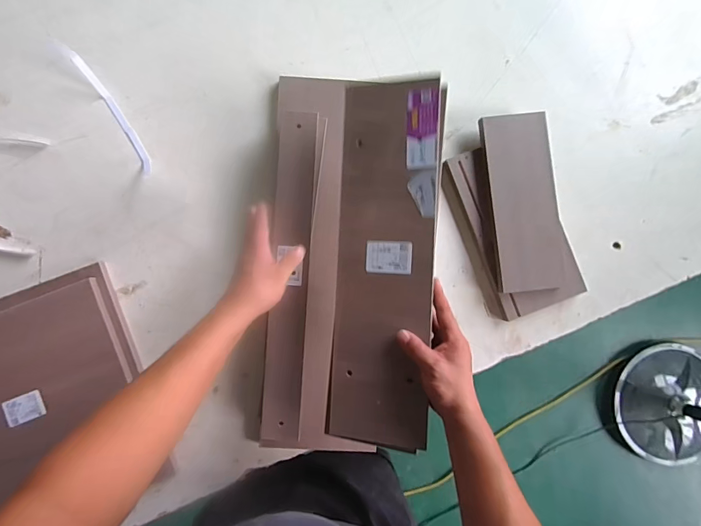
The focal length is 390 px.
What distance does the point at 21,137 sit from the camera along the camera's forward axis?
0.66m

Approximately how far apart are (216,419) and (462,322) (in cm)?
47.6

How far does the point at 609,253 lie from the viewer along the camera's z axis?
0.81m

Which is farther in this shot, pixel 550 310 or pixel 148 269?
pixel 550 310

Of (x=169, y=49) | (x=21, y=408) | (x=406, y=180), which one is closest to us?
(x=406, y=180)

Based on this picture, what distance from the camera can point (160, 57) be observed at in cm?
69.6

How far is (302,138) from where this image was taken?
642mm

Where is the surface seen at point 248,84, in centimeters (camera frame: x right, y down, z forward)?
(-18.8, -32.6, 70.7)

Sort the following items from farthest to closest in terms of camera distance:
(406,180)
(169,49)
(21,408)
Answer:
1. (169,49)
2. (21,408)
3. (406,180)

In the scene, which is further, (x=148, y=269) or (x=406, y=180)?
(x=148, y=269)

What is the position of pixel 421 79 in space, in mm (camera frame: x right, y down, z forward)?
(96, -253, 551)

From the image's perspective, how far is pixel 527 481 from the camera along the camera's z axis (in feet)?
6.07

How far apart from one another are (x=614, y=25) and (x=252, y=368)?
3.209 ft

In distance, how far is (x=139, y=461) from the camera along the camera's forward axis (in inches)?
13.96

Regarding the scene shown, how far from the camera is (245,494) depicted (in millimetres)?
658

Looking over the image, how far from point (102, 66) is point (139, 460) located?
0.67 metres

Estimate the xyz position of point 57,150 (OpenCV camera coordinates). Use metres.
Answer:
(-0.524, -0.202, 0.668)

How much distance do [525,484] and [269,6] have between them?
2.09 m

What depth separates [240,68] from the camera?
0.71 metres

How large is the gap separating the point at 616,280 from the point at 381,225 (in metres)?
0.55

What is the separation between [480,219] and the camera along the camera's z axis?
28.57 inches

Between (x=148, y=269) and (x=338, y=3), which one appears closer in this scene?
(x=148, y=269)

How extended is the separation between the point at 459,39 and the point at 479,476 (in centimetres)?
73.5
